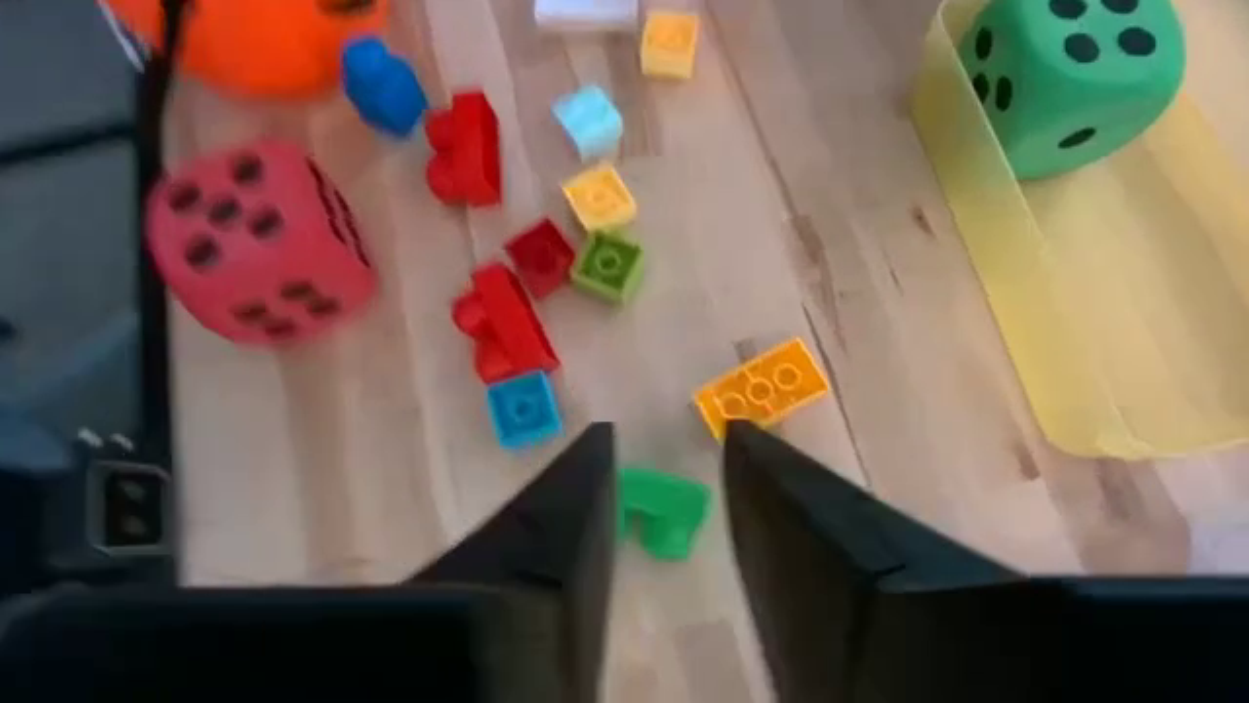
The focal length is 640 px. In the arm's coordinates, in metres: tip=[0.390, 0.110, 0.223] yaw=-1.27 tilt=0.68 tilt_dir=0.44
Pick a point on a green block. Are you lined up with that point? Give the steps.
Green block: pixel (664, 510)
Going straight down, the gripper lands at: (692, 520)
Gap right in the image ≈ -0.012 m
Gap up in the image ≈ 0.004 m
Image right, in the arm's axes = (cos(yaw), sin(yaw)) = (cos(-1.27), sin(-1.27)) = (0.296, -0.955)
Image up, in the arm's axes = (-sin(yaw), cos(yaw)) = (0.955, 0.296)
Move = gap right × image right + gap up × image up = -0.012 × (0.296, -0.955) + 0.004 × (0.955, 0.296) = (0.000, 0.013) m
Goal = tip + move = (0.390, 0.110) + (0.000, 0.013) = (0.390, 0.123) m
Distance to move = √(0.000² + 0.013²) = 0.013 m
Lined up (within 0.02 m)? 0.013 < 0.02, so yes
